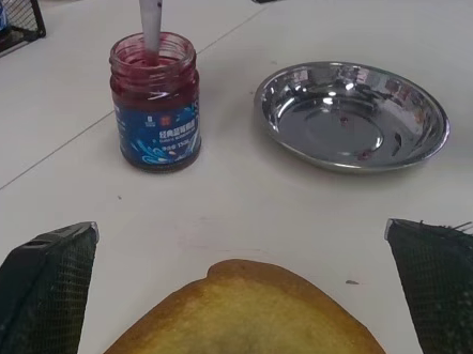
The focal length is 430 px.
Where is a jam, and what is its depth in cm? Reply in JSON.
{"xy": [155, 93], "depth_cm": 25.2}
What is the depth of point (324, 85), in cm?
35.6
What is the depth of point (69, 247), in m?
0.081
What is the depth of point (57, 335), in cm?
7.4
